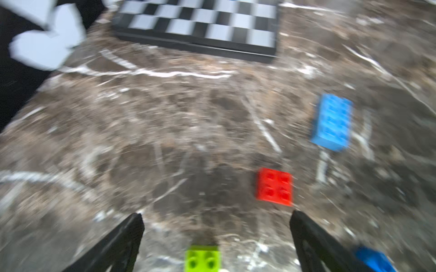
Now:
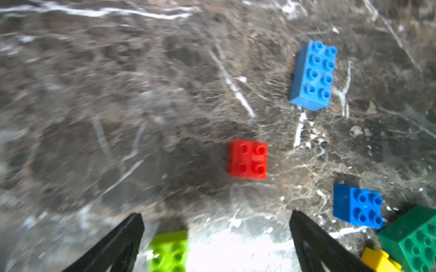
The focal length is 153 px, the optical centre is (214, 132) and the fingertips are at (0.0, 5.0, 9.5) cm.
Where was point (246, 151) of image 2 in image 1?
[272, 178]
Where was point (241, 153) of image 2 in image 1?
[267, 179]
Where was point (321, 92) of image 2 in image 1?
[338, 134]
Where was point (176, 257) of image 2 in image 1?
[209, 264]
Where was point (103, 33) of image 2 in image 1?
[170, 87]
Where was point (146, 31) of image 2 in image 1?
[198, 86]
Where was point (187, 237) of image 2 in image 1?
[218, 252]
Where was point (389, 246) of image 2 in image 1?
out of view
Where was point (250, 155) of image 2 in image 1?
[276, 182]
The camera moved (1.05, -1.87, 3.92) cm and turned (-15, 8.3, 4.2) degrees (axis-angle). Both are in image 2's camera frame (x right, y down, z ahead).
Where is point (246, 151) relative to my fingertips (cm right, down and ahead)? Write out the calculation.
Match in image 1: (272, 178)
Lens distortion: small, but non-square pixels can throw off triangulation
Depth by eye ≈ 13.9 cm
Right of the camera = (x − centre x) × depth / focal length = (246 − 214) × 13.9 / 153 = 2.9 cm
Down from the camera = (y − centre y) × depth / focal length = (151 − 132) × 13.9 / 153 = 1.7 cm
Offset = (right, down, depth) − fingertips = (2.9, 1.7, 13.9) − (0.0, 5.0, 9.5) = (2.9, -3.3, 4.4) cm
Between the fingers? no
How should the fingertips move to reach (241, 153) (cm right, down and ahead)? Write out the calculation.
Match in image 1: (267, 179)
Lens distortion: small, but non-square pixels can throw off triangulation
Depth by eye ≈ 13.8 cm
Right of the camera = (x − centre x) × depth / focal length = (241 − 214) × 13.8 / 153 = 2.4 cm
Down from the camera = (y − centre y) × depth / focal length = (153 − 132) × 13.8 / 153 = 1.9 cm
Offset = (right, down, depth) − fingertips = (2.4, 1.9, 13.8) − (0.0, 5.0, 9.5) = (2.4, -3.1, 4.3) cm
Between the fingers? no
